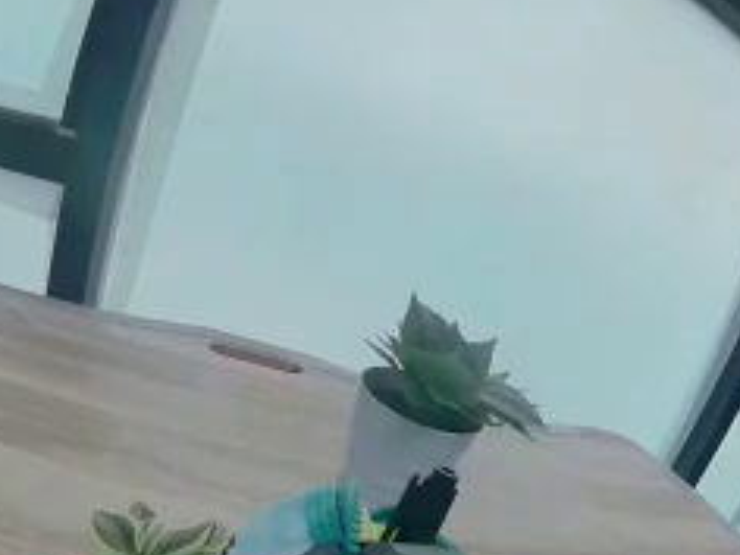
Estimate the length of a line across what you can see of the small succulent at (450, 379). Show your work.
Actual size: about 13.8 cm
Endpoints: (384, 342), (537, 428)
Size in the image = sqrt((537 - 384)^2 + (428 - 342)^2) = 176 px
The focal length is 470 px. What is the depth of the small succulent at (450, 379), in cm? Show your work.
Distance from the camera = focal length * actual size / size in the image = 470 * 13.8 / 176 = 36.9 cm
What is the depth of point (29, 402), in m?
0.353
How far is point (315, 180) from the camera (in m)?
0.903
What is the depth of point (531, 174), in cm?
94.2
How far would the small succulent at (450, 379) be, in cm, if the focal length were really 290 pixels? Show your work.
Distance from the camera = focal length * actual size / size in the image = 290 * 13.8 / 176 = 22.7 cm
